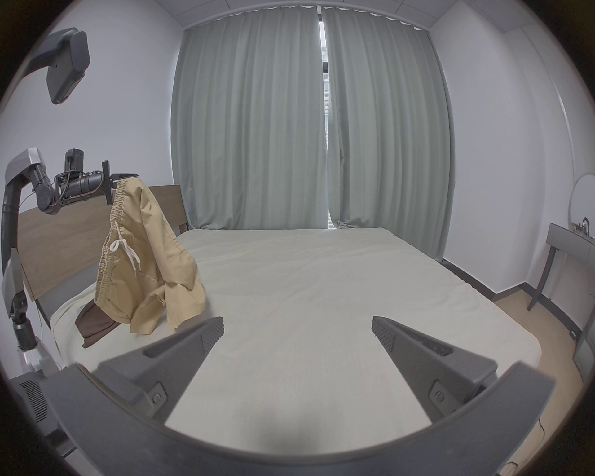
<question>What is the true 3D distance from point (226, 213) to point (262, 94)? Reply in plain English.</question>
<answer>Roughly 113.7 centimetres.</answer>
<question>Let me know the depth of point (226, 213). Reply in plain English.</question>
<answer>Roughly 142.3 centimetres from the viewpoint.</answer>
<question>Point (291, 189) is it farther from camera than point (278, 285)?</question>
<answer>Yes</answer>
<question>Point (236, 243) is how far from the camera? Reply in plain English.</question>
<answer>Somewhere near 109.1 centimetres.</answer>
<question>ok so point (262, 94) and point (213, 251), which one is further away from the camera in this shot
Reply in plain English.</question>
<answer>Point (262, 94) is deeper.</answer>
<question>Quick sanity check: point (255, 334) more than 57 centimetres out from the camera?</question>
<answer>No</answer>
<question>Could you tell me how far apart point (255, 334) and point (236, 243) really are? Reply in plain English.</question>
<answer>~80.1 centimetres</answer>
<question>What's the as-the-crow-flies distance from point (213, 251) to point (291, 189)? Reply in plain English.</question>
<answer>82.3 centimetres or so.</answer>
